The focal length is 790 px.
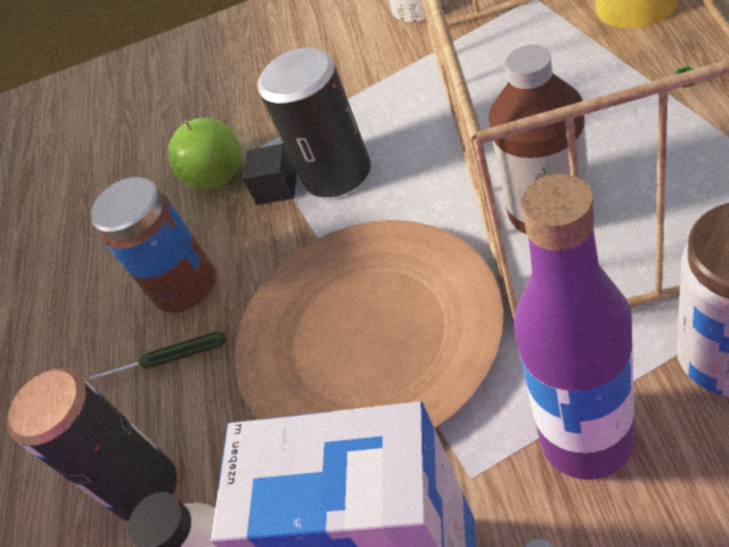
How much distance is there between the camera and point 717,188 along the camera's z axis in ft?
1.995

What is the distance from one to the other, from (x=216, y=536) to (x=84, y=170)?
58.0 cm

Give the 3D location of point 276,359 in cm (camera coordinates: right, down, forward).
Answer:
(-6.8, 6.7, 61.2)

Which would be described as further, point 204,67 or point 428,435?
point 204,67

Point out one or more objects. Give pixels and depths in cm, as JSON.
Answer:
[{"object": "cube", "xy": [269, 174], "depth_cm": 70.6}, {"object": "can", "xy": [316, 122], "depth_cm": 64.4}, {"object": "screwdriver", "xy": [173, 352], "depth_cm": 64.1}, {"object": "box", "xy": [341, 482], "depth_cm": 36.9}]

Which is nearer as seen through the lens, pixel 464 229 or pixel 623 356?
pixel 623 356

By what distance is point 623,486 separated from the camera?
49.1cm

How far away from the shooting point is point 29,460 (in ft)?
2.066

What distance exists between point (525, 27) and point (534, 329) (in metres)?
0.487

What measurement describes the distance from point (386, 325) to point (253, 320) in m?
0.110

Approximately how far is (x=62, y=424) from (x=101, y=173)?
0.426 metres

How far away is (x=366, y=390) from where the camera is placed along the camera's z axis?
57.9 centimetres

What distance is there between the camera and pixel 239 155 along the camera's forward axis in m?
0.753

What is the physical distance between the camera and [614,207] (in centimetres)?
62.4

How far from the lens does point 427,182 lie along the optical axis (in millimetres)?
696

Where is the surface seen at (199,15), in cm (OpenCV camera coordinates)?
(-54.2, -84.9, 260.0)

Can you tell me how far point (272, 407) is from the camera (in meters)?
0.581

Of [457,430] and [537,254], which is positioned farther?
[457,430]
